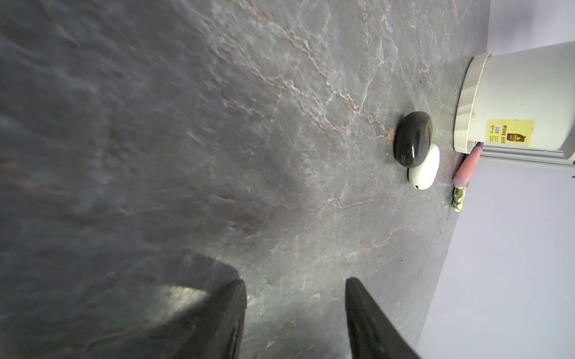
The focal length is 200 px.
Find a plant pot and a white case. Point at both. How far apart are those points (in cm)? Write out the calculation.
Plant pot: pixel (513, 99), depth ≈ 29.2 cm
White case: pixel (424, 170), depth ≈ 21.8 cm
Offset across the image ≈ 20.5 cm
Depth offset = 29.2 - 21.8 = 7.4 cm
Distance = sqrt(offset across the image^2 + depth offset^2) = sqrt(20.5^2 + 7.4^2) = 21.8 cm
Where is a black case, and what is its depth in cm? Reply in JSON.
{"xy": [412, 138], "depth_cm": 17.6}
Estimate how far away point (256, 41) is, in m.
0.080
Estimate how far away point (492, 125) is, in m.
0.322
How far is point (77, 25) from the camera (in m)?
0.049
